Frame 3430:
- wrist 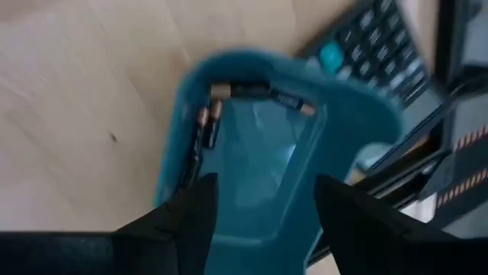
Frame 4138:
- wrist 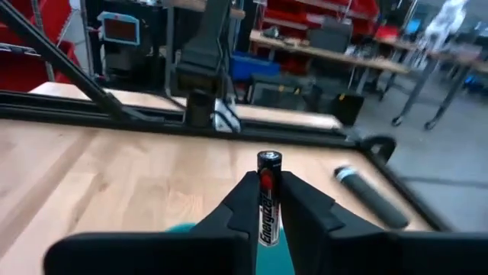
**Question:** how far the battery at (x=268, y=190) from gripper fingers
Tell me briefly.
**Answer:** The Euclidean distance from the gripper fingertips to the battery at (x=268, y=190) is 0.3in.

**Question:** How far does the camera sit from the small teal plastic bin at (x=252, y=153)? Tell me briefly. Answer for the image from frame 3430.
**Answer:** The estimated depth of the small teal plastic bin at (x=252, y=153) from the camera is 9.0in.

